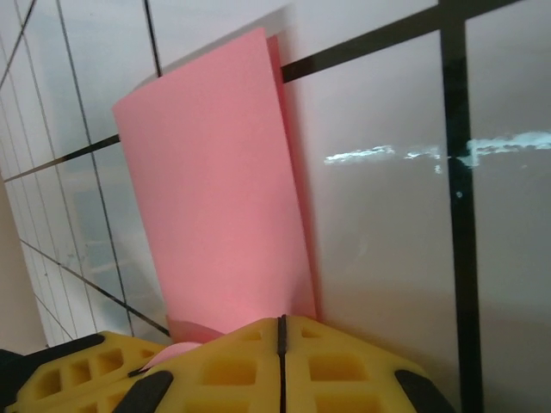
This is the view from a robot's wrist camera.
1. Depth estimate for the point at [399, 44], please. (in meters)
0.061 m
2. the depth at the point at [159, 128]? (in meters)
0.130 m
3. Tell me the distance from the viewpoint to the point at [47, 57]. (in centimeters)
22.3 cm
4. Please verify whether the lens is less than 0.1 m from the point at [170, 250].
no
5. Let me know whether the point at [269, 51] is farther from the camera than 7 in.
no
